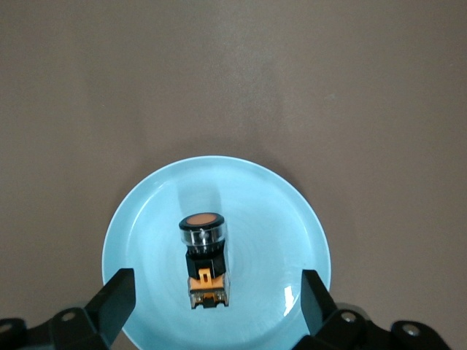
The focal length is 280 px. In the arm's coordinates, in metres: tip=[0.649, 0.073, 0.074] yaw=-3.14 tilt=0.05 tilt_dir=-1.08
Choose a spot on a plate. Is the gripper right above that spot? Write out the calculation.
Plate: at (270, 227)
Where the gripper would land: (223, 258)
Offset right in the image ≈ 0.037 m
Offset up in the image ≈ 0.018 m
Image right, in the arm's axes = (cos(yaw), sin(yaw)) = (cos(-3.14), sin(-3.14)) = (-1.000, -0.002)
Image up, in the arm's axes = (-sin(yaw), cos(yaw)) = (0.002, -1.000)
Move = offset right × image right + offset up × image up = 0.037 × (-1.000, -0.002) + 0.018 × (0.002, -1.000) = (-0.037, -0.018) m
New position = tip + move = (0.649, 0.073) + (-0.037, -0.018) = (0.612, 0.055) m
Distance to move = √((-0.037)² + (-0.018)²) = 0.041 m
Lined up (within 0.02 m)? 0.041 ≥ 0.02, so no
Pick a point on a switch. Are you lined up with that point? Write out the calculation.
Switch: at (203, 251)
Where the gripper would land: (223, 258)
Offset right in the image ≈ -0.015 m
Offset up in the image ≈ 0.006 m
Image right, in the arm's axes = (cos(yaw), sin(yaw)) = (cos(-3.14), sin(-3.14)) = (-1.000, -0.002)
Image up, in the arm's axes = (-sin(yaw), cos(yaw)) = (0.002, -1.000)
Move = offset right × image right + offset up × image up = -0.015 × (-1.000, -0.002) + 0.006 × (0.002, -1.000) = (0.015, -0.006) m
New position = tip + move = (0.649, 0.073) + (0.015, -0.006) = (0.664, 0.067) m
Distance to move = √(0.015² + (-0.006)²) = 0.016 m
Lined up (within 0.02 m)? 0.016 < 0.02, so yes
